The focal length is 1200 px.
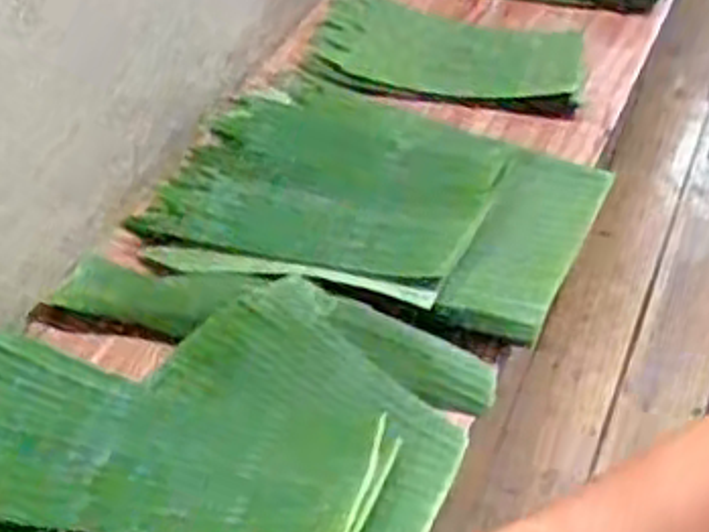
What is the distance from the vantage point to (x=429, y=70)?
1032 millimetres

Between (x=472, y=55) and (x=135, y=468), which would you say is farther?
(x=472, y=55)

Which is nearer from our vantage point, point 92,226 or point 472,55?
point 92,226

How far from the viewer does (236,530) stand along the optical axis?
2.338 feet

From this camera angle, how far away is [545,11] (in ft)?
3.645

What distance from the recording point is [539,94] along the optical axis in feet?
3.293

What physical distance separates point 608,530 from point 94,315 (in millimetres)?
481

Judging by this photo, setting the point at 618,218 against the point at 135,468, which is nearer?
the point at 135,468

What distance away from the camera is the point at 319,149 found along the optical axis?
0.956m

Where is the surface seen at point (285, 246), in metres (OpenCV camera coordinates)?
(-0.049, -0.014, 0.852)

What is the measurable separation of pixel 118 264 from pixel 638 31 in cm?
52.6

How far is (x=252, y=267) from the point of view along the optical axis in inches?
33.05

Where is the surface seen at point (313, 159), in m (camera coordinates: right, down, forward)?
(-0.032, -0.084, 0.944)

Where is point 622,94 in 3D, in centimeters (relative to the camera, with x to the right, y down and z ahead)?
(23.1, -14.8, 101.7)

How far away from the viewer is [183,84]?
39.19 inches

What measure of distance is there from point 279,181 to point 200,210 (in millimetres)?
68

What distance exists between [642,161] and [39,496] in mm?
892

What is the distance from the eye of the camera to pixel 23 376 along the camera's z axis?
76.7 cm

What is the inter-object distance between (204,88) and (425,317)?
31.7 cm

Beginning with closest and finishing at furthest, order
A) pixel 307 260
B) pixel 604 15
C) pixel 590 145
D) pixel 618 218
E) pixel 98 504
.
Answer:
1. pixel 98 504
2. pixel 307 260
3. pixel 590 145
4. pixel 604 15
5. pixel 618 218

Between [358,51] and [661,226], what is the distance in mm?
465

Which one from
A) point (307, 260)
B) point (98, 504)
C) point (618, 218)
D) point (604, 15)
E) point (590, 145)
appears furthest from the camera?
point (618, 218)

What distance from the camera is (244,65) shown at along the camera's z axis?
3.254 ft
